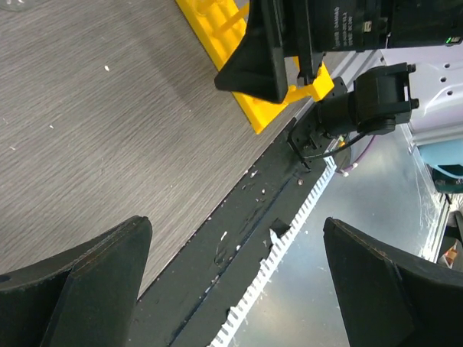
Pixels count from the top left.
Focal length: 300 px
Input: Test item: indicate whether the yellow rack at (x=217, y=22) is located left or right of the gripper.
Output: left
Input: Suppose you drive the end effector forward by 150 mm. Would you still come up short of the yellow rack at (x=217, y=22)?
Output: yep
